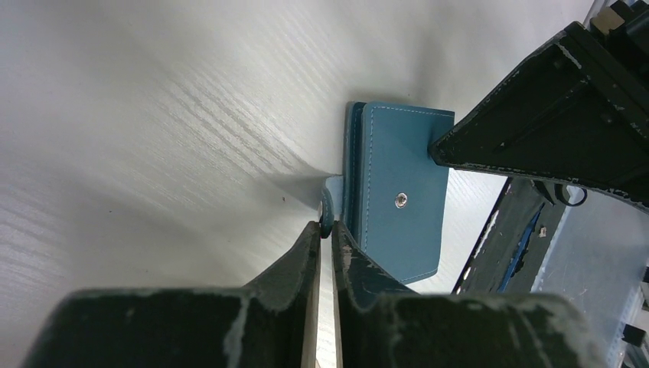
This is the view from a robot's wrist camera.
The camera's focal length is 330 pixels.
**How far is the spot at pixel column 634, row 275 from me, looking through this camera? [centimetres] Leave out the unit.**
55.0

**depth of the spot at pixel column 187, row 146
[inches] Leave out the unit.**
5.4

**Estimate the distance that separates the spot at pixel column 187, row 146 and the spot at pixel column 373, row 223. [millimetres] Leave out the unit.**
98

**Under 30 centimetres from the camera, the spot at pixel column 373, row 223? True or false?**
True.

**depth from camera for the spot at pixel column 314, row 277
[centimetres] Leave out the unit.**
8.7

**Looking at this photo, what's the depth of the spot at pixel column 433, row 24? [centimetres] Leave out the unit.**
20.8

